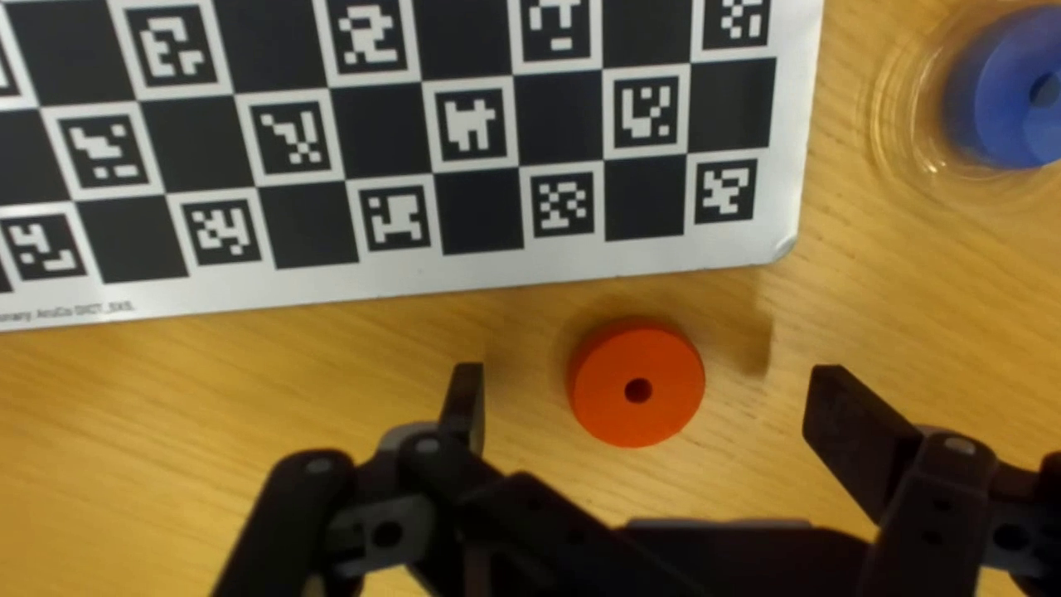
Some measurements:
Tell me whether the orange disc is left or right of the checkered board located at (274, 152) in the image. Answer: right
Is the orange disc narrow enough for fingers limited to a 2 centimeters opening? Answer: no
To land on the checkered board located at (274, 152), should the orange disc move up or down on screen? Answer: up
